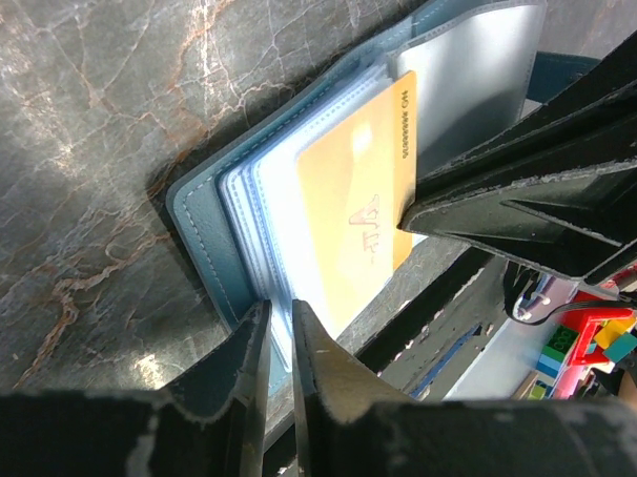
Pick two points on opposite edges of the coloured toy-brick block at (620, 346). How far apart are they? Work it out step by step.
Real size ≈ 5.3 cm
Endpoints: (607, 357), (634, 337)
Apparent size = √((634 - 607)² + (357 - 337)²) = 34 px
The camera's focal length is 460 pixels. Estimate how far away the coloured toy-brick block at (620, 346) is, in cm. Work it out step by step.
Depth = focal length × real size / apparent size = 460 × 5.3 / 34 = 71.7 cm
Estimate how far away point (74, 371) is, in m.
0.11
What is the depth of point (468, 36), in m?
0.16
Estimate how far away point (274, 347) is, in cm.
15.8
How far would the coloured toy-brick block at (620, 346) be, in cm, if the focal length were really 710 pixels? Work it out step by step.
Depth = focal length × real size / apparent size = 710 × 5.3 / 34 = 110.7 cm
